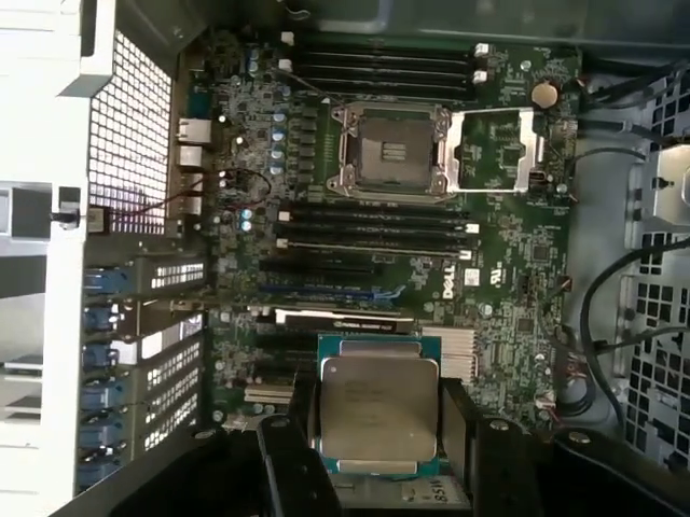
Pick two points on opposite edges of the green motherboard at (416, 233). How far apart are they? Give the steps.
True size ≈ 28.9 cm
Edges: (204, 228), (566, 238)
Size in pixels = √((566 - 204)² + (238 - 228)²) = 362 px
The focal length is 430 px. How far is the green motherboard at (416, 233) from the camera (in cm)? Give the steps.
Depth = focal length · true size / size in pixels = 430 · 28.9 / 362 = 34.3 cm
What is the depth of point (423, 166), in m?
0.334
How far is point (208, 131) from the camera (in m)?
0.309
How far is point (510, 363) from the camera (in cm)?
34.2
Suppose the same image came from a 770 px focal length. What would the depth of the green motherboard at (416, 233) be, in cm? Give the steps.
Depth = focal length · true size / size in pixels = 770 · 28.9 / 362 = 61.5 cm
